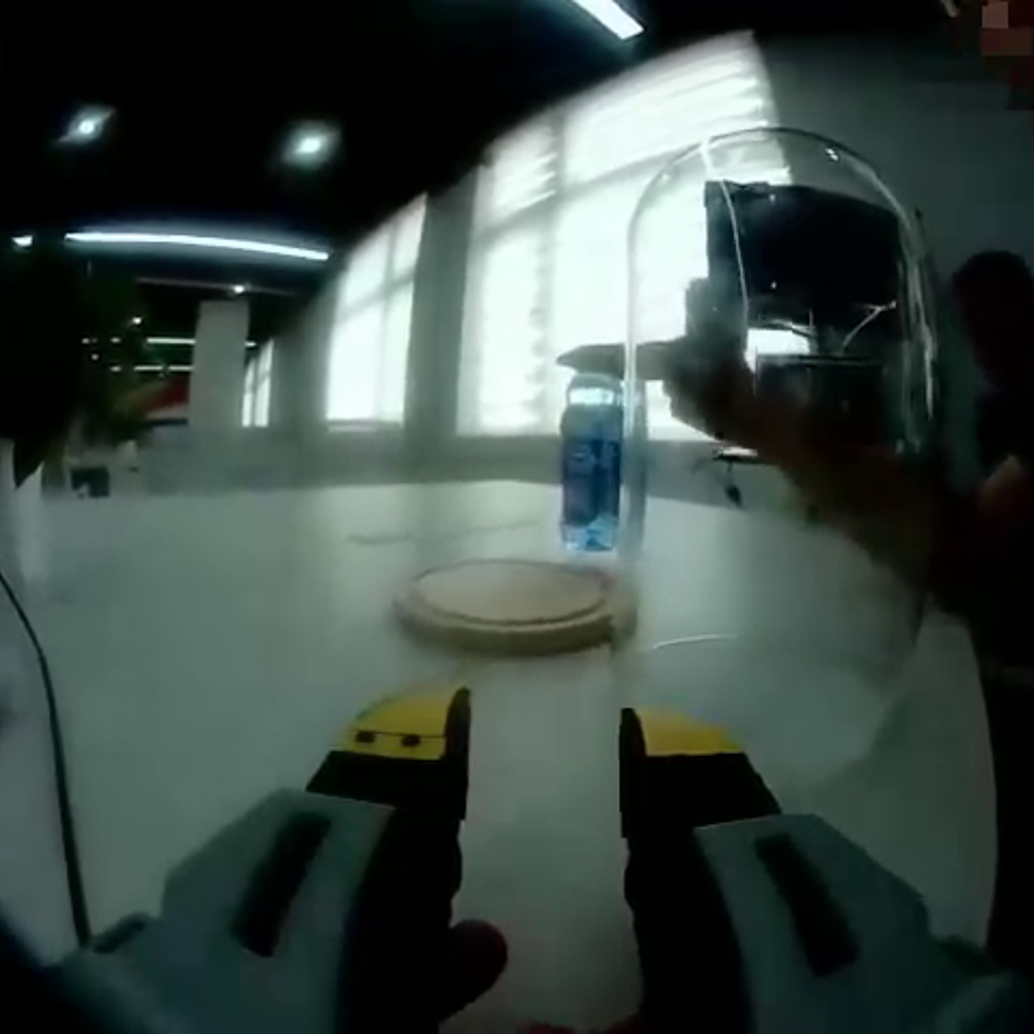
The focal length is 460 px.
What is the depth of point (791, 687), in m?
0.21
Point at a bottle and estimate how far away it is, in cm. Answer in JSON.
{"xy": [590, 422], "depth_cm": 45.8}
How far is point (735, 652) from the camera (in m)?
0.26
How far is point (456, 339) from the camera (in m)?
2.45
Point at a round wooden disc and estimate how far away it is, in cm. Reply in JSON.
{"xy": [486, 605], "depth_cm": 29.7}
